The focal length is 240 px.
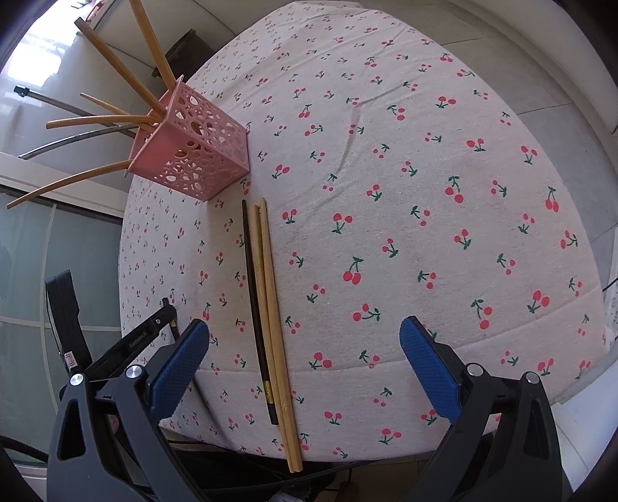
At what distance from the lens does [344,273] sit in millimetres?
155

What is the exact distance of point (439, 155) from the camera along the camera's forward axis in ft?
0.433

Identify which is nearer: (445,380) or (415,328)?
(445,380)

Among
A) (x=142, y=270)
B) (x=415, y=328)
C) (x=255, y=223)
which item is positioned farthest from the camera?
(x=142, y=270)

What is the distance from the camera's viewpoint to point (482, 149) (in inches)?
4.56

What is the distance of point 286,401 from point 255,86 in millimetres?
339

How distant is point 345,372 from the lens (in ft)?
0.470

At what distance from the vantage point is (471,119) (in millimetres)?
120

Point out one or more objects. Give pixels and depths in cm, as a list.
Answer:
- counter [386,173]: 15.0 cm

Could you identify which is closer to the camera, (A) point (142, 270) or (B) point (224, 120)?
(B) point (224, 120)

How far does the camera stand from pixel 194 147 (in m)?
0.164

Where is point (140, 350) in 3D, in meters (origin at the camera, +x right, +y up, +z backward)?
(-0.137, -0.080, -0.152)

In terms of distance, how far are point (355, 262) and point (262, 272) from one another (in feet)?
0.240

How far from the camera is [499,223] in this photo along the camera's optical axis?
0.108 metres

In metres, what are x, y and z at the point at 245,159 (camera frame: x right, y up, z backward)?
(-0.058, 0.092, -0.211)

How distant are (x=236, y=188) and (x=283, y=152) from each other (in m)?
0.059

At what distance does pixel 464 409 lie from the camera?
0.152 ft

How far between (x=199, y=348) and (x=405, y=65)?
261 millimetres
